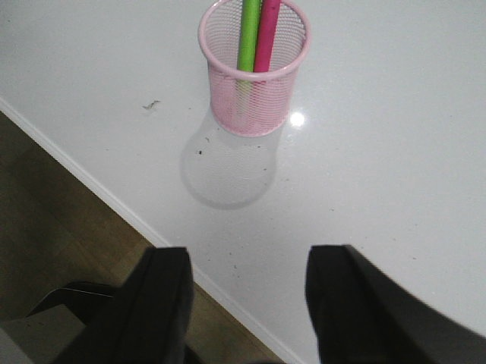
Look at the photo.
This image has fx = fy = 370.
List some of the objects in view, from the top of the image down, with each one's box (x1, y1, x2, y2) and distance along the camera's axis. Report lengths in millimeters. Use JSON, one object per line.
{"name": "pink mesh cup", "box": [198, 0, 310, 136], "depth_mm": 324}
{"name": "dark pink pen", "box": [254, 0, 281, 72], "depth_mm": 308}
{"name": "green pen", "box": [237, 0, 260, 72], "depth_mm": 310}

